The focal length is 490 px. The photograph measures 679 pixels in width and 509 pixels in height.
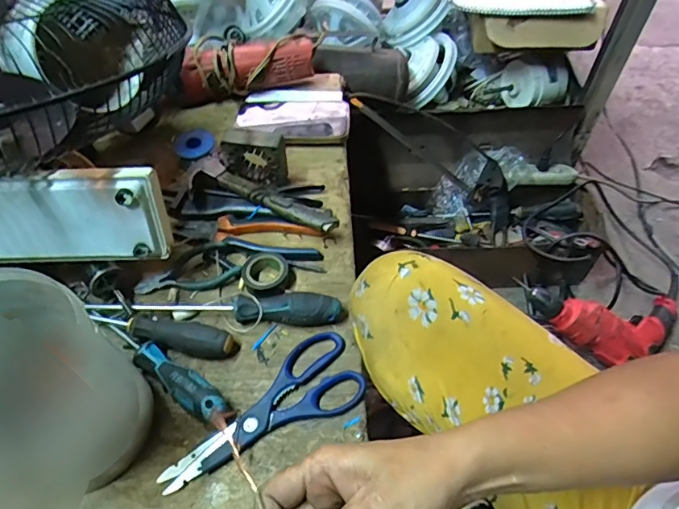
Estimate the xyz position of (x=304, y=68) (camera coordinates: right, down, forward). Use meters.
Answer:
(-0.052, -0.280, 0.741)

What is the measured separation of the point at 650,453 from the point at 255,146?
1.590 ft

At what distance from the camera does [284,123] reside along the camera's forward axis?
0.770 meters

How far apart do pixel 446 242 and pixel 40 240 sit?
64.7cm

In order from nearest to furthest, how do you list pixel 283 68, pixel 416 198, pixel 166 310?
1. pixel 166 310
2. pixel 283 68
3. pixel 416 198

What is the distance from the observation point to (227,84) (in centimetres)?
71.3

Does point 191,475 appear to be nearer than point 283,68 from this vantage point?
Yes

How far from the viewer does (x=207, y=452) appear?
453 millimetres

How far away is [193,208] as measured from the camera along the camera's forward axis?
60.6 centimetres

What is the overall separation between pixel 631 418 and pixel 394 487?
6.64 inches

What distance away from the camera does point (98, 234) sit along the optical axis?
0.485m

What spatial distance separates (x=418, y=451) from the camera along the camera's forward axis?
28.8 cm

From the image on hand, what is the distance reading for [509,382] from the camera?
439mm

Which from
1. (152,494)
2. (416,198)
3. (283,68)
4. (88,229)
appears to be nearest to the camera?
(152,494)

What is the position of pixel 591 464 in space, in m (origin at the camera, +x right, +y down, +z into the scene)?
(0.162, 0.135, 0.316)

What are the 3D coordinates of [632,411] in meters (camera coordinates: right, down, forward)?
(0.192, 0.103, 0.323)

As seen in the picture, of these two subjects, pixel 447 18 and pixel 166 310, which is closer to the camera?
pixel 166 310

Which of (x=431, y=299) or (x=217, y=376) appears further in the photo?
(x=217, y=376)

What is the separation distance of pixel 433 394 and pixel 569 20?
2.169 ft

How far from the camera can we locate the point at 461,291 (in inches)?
18.38

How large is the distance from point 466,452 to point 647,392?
0.141 meters

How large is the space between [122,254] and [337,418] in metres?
0.269

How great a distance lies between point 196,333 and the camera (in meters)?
0.494
